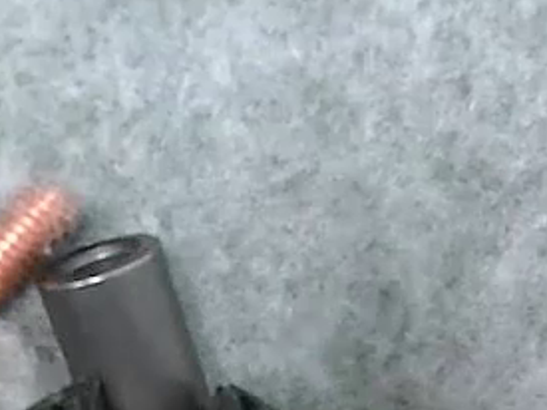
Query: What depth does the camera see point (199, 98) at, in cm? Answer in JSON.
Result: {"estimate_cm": 14.2}
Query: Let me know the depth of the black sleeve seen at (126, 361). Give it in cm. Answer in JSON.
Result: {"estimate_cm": 11.7}
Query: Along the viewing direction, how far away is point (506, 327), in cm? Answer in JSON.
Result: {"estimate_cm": 16.6}
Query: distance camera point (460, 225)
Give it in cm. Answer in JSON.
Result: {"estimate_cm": 16.2}
